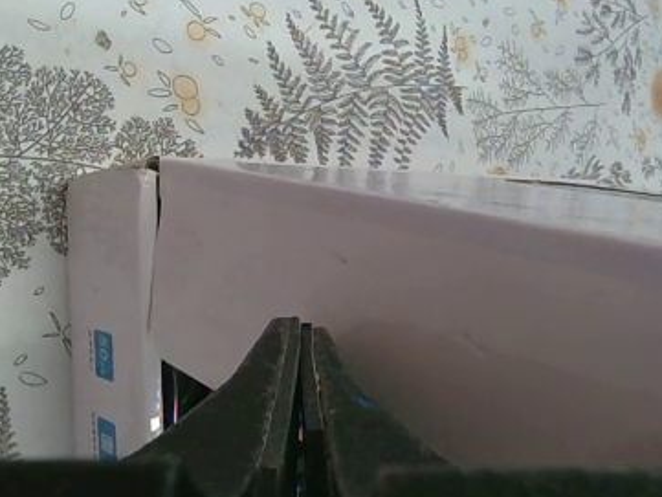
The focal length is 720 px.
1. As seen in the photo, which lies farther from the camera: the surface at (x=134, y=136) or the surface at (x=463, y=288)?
That would be the surface at (x=134, y=136).
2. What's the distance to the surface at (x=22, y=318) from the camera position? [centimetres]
That's 24.2 cm.
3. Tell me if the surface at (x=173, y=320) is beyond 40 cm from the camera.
no
